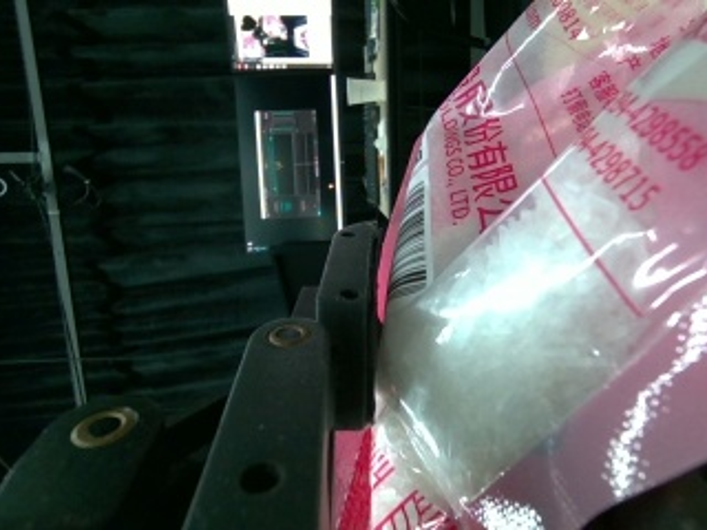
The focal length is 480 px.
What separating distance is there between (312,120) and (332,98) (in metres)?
0.098

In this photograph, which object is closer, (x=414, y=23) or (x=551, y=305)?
(x=551, y=305)

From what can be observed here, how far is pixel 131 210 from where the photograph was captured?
1.973m

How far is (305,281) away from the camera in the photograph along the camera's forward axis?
174.3 centimetres

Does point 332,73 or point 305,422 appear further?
point 332,73

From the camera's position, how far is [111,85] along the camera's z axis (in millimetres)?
1894

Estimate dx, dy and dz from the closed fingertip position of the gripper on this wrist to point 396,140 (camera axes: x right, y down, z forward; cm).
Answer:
(9.0, -31.5, 108.9)

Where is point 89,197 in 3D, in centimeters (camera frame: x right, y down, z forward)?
(-102.6, -26.4, 197.1)

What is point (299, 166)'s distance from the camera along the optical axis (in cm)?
164.7

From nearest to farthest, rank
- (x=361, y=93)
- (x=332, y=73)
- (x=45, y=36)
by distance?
1. (x=361, y=93)
2. (x=332, y=73)
3. (x=45, y=36)

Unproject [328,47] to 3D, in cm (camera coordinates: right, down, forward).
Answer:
(-8.3, -74.4, 165.2)

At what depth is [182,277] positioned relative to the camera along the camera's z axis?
2.008 m

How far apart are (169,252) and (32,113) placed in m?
0.711

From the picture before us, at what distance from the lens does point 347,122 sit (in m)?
1.596

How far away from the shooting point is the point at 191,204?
1956 millimetres

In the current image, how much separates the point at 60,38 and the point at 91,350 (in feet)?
3.970

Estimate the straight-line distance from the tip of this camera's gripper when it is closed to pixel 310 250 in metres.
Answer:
1.582

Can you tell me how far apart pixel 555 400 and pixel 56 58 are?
7.528 feet

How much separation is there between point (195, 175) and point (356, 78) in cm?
83.1

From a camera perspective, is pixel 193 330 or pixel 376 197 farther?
pixel 193 330

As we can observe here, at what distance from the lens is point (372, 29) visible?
4.384 ft

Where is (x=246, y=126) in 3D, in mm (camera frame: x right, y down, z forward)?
(-357, -466, 1658)

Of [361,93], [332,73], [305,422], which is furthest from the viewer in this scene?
[332,73]

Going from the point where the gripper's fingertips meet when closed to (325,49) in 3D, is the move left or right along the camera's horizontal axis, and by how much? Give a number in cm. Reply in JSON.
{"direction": "left", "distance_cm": 11.1}

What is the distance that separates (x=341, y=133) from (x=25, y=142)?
4.123ft

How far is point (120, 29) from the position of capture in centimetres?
185.6

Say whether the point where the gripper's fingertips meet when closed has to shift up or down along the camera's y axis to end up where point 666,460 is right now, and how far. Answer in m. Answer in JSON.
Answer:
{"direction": "down", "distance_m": 0.020}
